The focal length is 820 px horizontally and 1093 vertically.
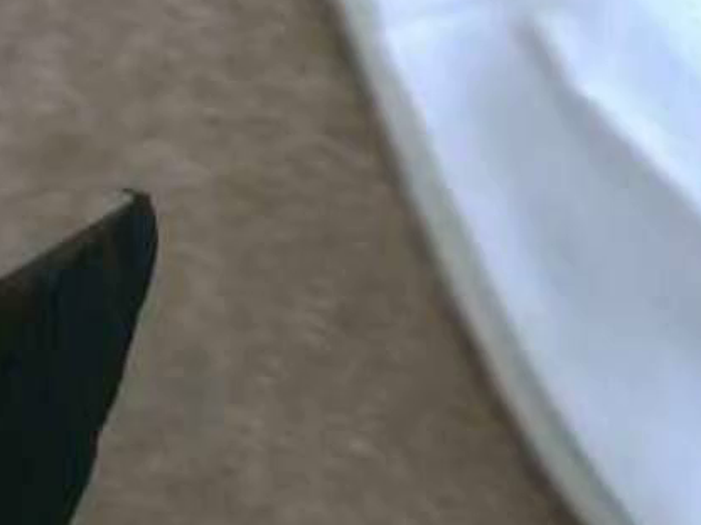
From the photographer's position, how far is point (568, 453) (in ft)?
0.580

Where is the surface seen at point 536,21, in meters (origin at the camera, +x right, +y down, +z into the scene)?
(0.045, -0.043, 0.189)

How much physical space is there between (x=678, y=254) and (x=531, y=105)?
1.66 inches

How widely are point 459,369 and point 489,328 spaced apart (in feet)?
0.038

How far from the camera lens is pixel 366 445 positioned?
186mm

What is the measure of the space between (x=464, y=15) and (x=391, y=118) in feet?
0.084

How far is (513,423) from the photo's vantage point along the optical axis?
18.4 centimetres

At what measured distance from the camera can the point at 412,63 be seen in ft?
0.629

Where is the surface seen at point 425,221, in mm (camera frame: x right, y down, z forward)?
(18, -7, 188)

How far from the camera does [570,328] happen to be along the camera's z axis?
18.0cm

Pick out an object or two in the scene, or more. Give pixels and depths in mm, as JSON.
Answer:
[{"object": "slipper", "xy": [629, 179], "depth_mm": 182}]

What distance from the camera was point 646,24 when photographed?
188 mm

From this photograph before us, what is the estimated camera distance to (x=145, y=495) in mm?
189

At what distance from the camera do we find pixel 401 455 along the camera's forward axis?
0.605 ft

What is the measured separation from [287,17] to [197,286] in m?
0.055
